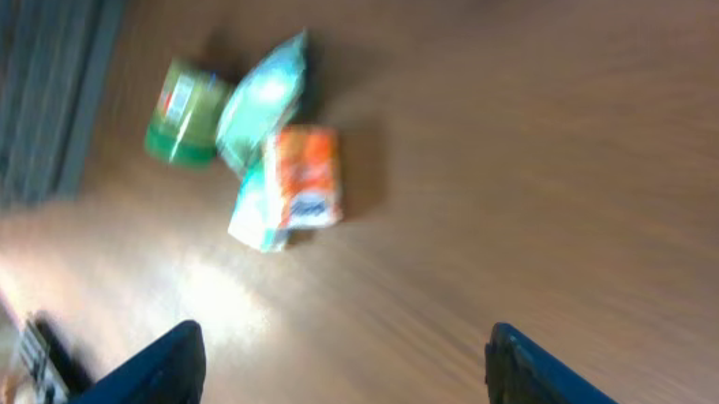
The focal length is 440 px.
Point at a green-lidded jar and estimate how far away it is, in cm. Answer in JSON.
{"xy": [180, 131], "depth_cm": 41.4}
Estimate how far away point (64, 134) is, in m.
0.597
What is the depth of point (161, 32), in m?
0.552
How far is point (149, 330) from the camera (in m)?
0.518
